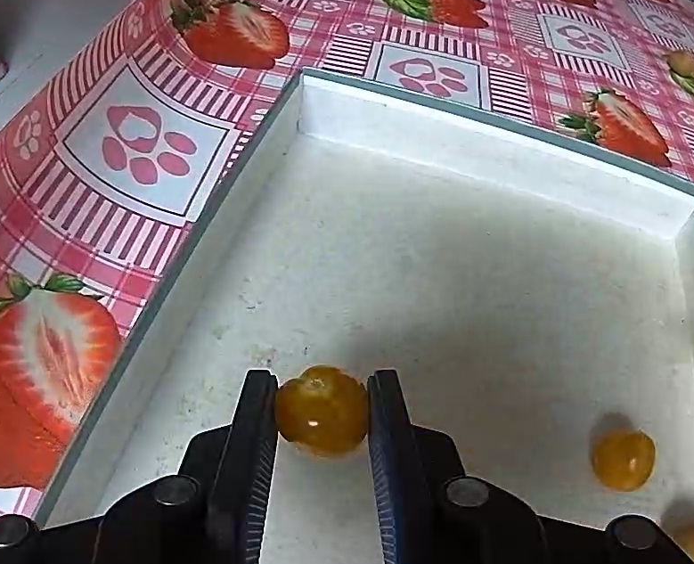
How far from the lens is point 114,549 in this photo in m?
0.062

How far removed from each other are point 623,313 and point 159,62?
25.1 cm

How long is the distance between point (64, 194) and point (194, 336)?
0.263 feet

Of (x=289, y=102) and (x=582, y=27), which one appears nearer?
(x=289, y=102)

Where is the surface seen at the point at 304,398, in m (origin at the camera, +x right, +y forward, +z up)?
(-0.009, 0.111, -0.024)

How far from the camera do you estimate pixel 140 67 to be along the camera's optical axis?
24.1 centimetres

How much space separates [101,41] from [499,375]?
20.9 centimetres

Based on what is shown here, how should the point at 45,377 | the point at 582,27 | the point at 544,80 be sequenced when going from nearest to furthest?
the point at 45,377 < the point at 544,80 < the point at 582,27

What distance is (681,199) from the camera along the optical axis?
228 mm

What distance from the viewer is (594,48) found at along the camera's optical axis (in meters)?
0.376

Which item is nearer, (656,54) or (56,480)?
(56,480)

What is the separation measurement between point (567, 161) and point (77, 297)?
8.42 inches

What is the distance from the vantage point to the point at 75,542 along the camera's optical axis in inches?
2.70

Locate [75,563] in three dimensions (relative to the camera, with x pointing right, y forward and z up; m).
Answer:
(-0.038, 0.065, -0.041)

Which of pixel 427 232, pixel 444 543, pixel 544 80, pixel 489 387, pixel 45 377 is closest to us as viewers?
pixel 444 543

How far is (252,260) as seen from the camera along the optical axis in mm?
207

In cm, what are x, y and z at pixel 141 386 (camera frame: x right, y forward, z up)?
(-6.2, 15.7, -3.2)

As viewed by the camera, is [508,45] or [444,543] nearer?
[444,543]

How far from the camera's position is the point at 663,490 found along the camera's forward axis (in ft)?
0.543

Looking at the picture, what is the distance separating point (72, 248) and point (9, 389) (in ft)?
0.202

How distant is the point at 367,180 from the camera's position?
0.243 meters

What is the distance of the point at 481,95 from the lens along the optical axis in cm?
30.6

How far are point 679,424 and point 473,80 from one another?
0.230m
